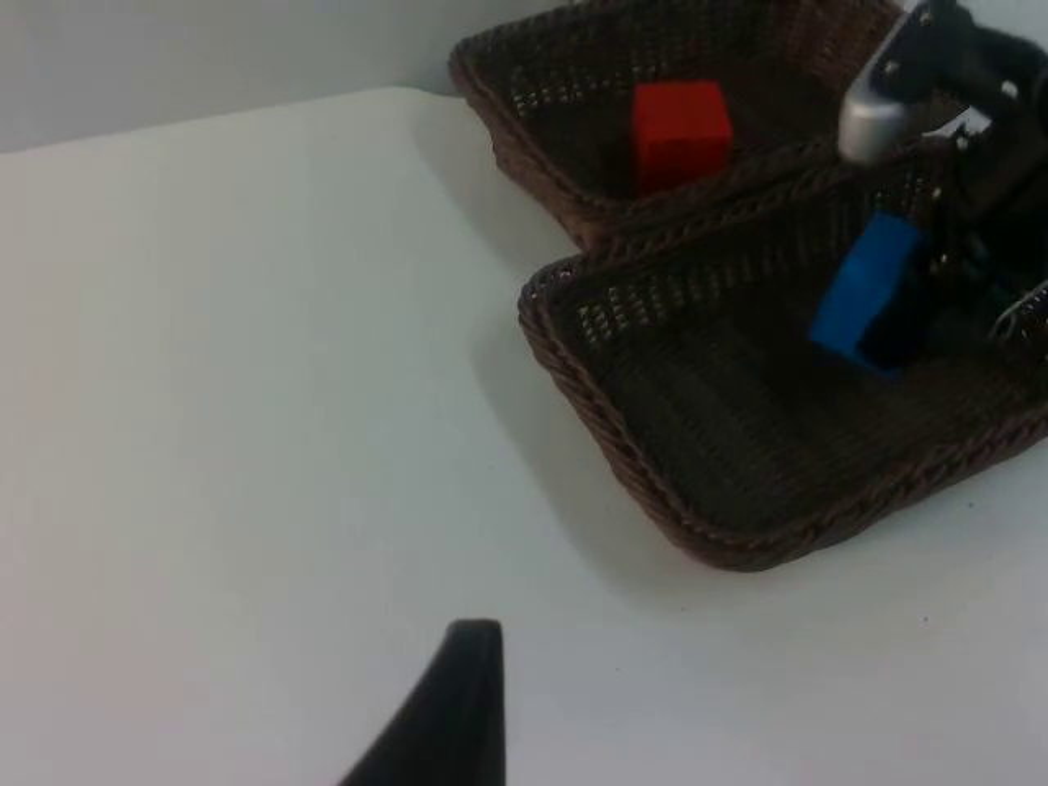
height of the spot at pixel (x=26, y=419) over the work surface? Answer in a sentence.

The spot at pixel (x=26, y=419) is 0.0 cm above the work surface.

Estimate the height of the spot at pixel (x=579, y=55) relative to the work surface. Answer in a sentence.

The spot at pixel (x=579, y=55) is 5.0 cm above the work surface.

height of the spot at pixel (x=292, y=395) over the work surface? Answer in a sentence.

Relative to the work surface, the height of the spot at pixel (x=292, y=395) is 0.0 cm.

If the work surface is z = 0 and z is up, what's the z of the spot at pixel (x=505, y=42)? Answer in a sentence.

Relative to the work surface, the height of the spot at pixel (x=505, y=42) is 6.9 cm.

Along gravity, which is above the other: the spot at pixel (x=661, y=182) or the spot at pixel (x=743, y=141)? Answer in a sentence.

Of the spot at pixel (x=661, y=182) and the spot at pixel (x=743, y=141), the spot at pixel (x=661, y=182) is higher.

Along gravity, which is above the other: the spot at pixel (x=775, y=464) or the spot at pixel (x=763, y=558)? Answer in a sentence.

The one that's higher is the spot at pixel (x=763, y=558).

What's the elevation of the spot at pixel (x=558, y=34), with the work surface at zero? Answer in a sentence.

The spot at pixel (x=558, y=34) is 6.5 cm above the work surface.

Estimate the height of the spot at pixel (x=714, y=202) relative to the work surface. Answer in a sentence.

Relative to the work surface, the height of the spot at pixel (x=714, y=202) is 6.8 cm.

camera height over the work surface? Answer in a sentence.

The lens's height over the work surface is 42.0 cm.

